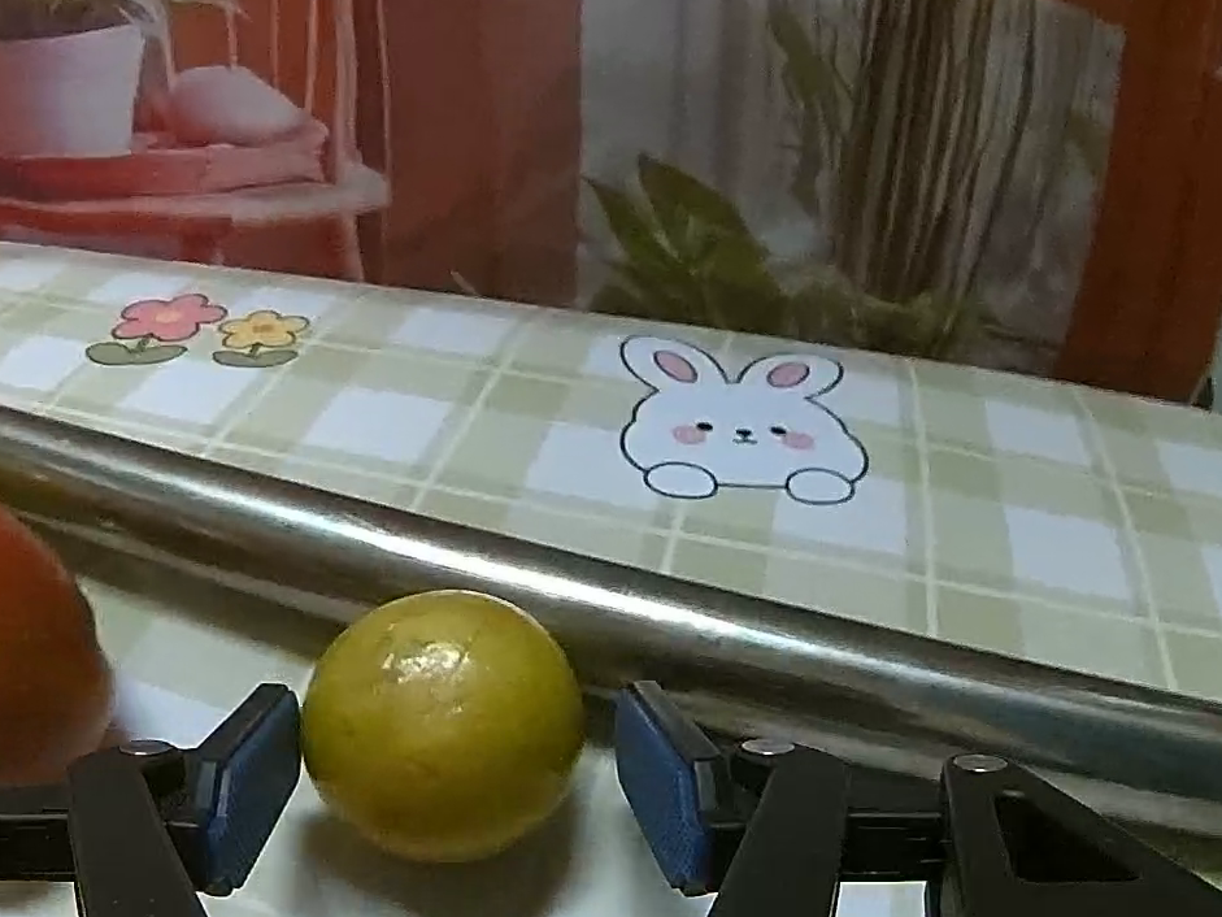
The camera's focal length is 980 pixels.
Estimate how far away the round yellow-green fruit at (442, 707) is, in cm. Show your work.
Real size: about 4.6 cm
Edges: (442, 591), (442, 863)
Apparent size = 863 - 591 = 272 px
Depth = focal length * real size / apparent size = 980 * 4.6 / 272 = 16.6 cm
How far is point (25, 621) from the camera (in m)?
0.164
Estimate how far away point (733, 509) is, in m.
0.255
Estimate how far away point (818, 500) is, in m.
0.257
